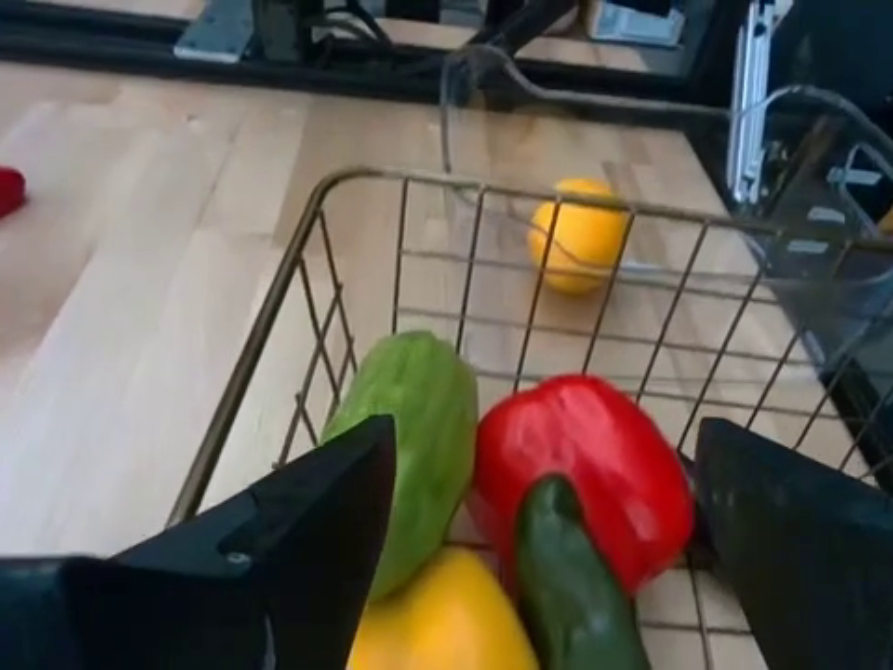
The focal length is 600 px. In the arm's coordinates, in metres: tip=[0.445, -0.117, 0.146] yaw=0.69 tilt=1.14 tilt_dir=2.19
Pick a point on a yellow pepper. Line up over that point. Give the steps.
Yellow pepper: at (441, 624)
Going straight down, the gripper lands at: (492, 604)
Error right in the image ≈ -0.014 m
Error up in the image ≈ -0.006 m
Image right, in the arm's axes = (cos(yaw), sin(yaw)) = (cos(0.69), sin(0.69)) = (0.771, 0.637)
Image up, in the arm's axes = (-sin(yaw), cos(yaw)) = (-0.637, 0.771)
Move = error right × image right + error up × image up = -0.014 × (0.771, 0.637) + (-0.006) × (-0.637, 0.771) = (-0.007, -0.014) m
New position = tip + move = (0.445, -0.117) + (-0.007, -0.014) = (0.438, -0.131) m
Distance to move = √((-0.007)² + (-0.014)²) = 0.016 m
Lined up before moving (within 0.02 m)? 0.016 < 0.02, so yes
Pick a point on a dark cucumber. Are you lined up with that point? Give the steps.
Dark cucumber: at (564, 577)
Going straight down, the gripper lands at: (492, 604)
Error right in the image ≈ 0.020 m
Error up in the image ≈ 0.008 m
Image right, in the arm's axes = (cos(yaw), sin(yaw)) = (cos(0.69), sin(0.69)) = (0.771, 0.637)
Image up, in the arm's axes = (-sin(yaw), cos(yaw)) = (-0.637, 0.771)
Move = error right × image right + error up × image up = 0.020 × (0.771, 0.637) + 0.008 × (-0.637, 0.771) = (0.010, 0.019) m
New position = tip + move = (0.445, -0.117) + (0.010, 0.019) = (0.455, -0.098) m
Distance to move = √(0.010² + 0.019²) = 0.021 m
Lined up (within 0.02 m)? 0.021 ≥ 0.02, so no
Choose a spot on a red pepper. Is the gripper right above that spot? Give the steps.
Red pepper: at (572, 473)
Going straight down, the gripper lands at: (492, 604)
Error right in the image ≈ 0.027 m
Error up in the image ≈ 0.047 m
Image right, in the arm's axes = (cos(yaw), sin(yaw)) = (cos(0.69), sin(0.69)) = (0.771, 0.637)
Image up, in the arm's axes = (-sin(yaw), cos(yaw)) = (-0.637, 0.771)
Move = error right × image right + error up × image up = 0.027 × (0.771, 0.637) + 0.047 × (-0.637, 0.771) = (-0.009, 0.053) m
New position = tip + move = (0.445, -0.117) + (-0.009, 0.053) = (0.436, -0.064) m
Distance to move = √((-0.009)² + 0.053²) = 0.054 m
Lined up (within 0.02 m)? 0.054 ≥ 0.02, so no
